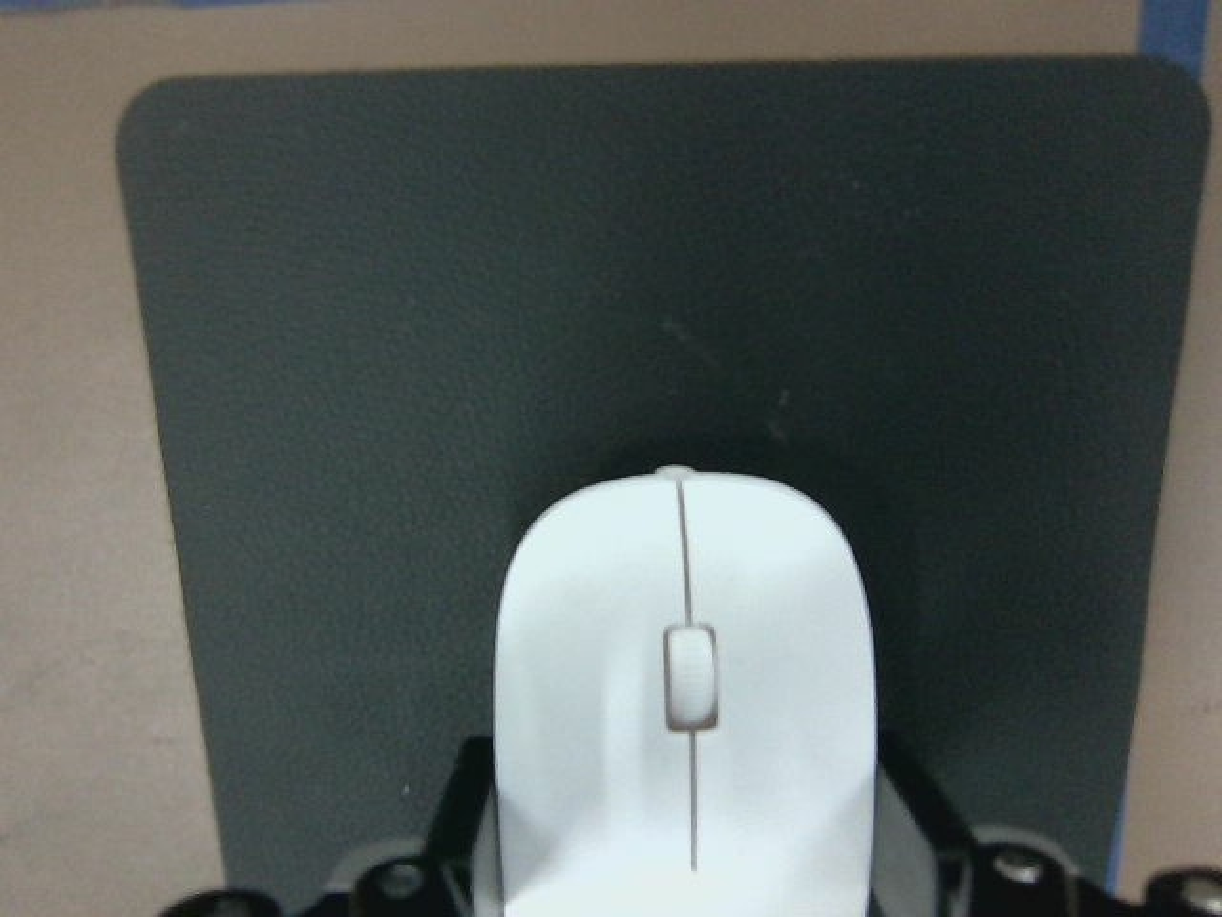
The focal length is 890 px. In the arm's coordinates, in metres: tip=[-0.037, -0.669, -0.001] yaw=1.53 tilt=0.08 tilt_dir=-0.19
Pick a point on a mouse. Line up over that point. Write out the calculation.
Mouse: pixel (684, 707)
Spot straight below the gripper: (680, 778)
Offset right in the picture ≈ 0.000 m
Offset up in the picture ≈ 0.027 m
Picture right, in the arm's axes = (cos(yaw), sin(yaw)) = (cos(1.53), sin(1.53)) = (0.041, 0.999)
Picture up, in the arm's axes = (-sin(yaw), cos(yaw)) = (-0.999, 0.041)
Move = offset right × picture right + offset up × picture up = 0.000 × (0.041, 0.999) + 0.027 × (-0.999, 0.041) = (-0.027, 0.001) m
Target = tip + move = (-0.037, -0.669) + (-0.027, 0.001) = (-0.064, -0.668) m
Distance to move = √((-0.027)² + 0.001²) = 0.027 m
Lined up to begin with (within 0.02 m)? 0.027 ≥ 0.02, so no
